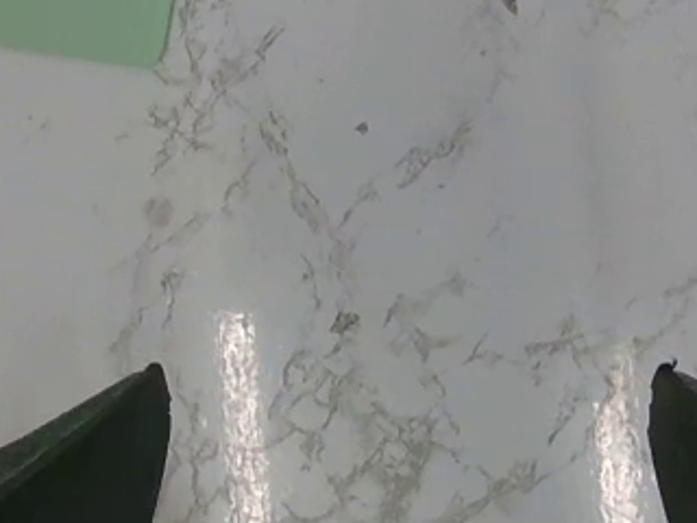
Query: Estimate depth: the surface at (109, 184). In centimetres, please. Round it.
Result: ~38 centimetres.
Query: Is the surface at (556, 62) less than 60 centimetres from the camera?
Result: Yes.
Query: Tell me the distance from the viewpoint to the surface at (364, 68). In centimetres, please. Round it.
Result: ~36 centimetres.
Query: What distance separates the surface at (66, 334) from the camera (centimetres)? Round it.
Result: ~39 centimetres.
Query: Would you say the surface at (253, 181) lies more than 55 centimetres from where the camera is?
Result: No.
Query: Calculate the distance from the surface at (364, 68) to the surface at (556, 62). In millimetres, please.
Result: ~80 millimetres.
